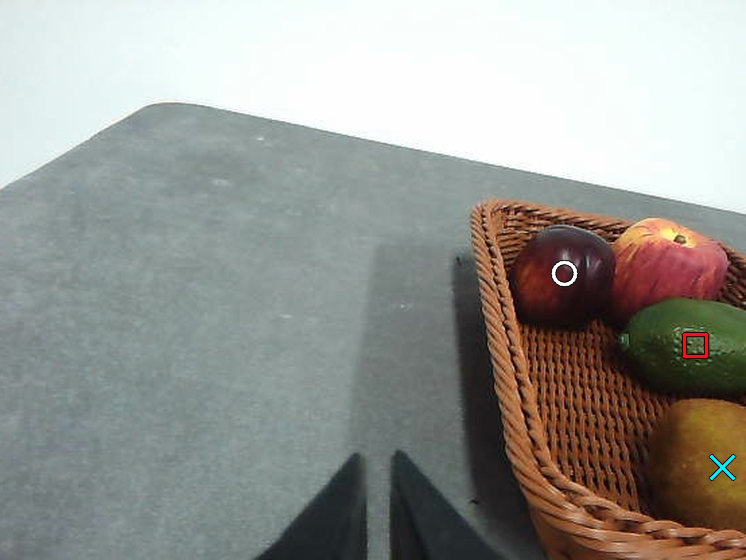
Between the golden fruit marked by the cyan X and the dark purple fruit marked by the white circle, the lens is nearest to the golden fruit.
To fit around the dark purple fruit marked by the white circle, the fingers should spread 6.0 cm.
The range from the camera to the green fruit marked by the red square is 33.0 cm.
